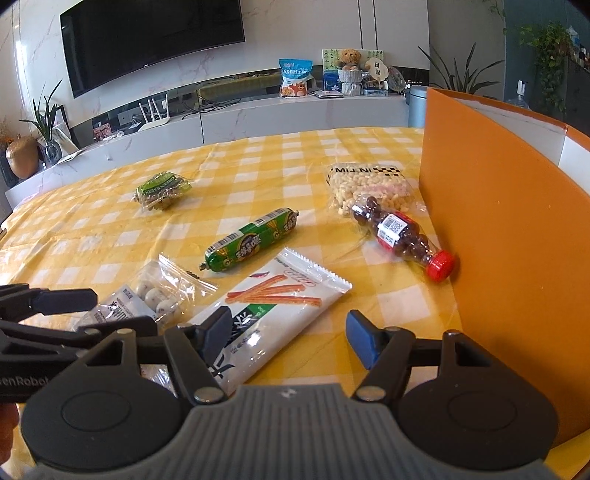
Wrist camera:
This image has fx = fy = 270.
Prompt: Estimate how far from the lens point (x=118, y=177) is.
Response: around 44.4 centimeters

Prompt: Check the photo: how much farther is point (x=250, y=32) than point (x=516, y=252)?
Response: around 115.6 centimeters

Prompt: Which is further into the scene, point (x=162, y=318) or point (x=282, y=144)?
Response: point (x=282, y=144)

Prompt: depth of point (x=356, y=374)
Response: around 14.0 centimeters

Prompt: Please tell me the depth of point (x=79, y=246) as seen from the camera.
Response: around 27.3 centimeters

